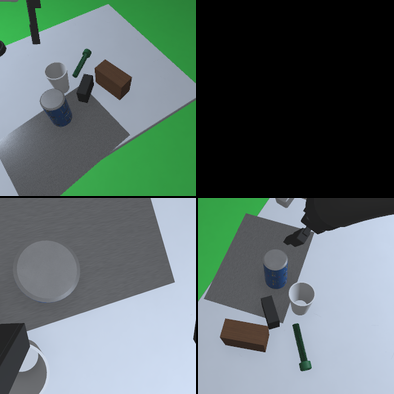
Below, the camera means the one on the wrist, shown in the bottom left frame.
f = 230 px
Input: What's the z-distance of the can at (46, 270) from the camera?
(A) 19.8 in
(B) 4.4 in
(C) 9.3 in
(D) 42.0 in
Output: C
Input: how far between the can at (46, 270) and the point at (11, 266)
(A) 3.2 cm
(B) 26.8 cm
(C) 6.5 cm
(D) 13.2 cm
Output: D
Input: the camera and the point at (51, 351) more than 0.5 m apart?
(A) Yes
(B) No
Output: B
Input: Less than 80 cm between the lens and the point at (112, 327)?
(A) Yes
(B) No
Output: A
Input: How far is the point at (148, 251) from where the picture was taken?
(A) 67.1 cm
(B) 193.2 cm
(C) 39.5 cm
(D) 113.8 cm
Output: C
